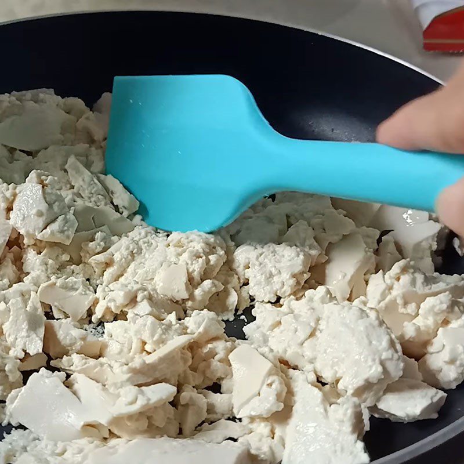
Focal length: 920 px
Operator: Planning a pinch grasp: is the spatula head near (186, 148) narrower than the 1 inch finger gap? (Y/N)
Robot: N
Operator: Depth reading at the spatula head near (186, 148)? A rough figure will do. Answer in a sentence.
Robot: The distance from the camera to the spatula head near (186, 148) is 15 inches.
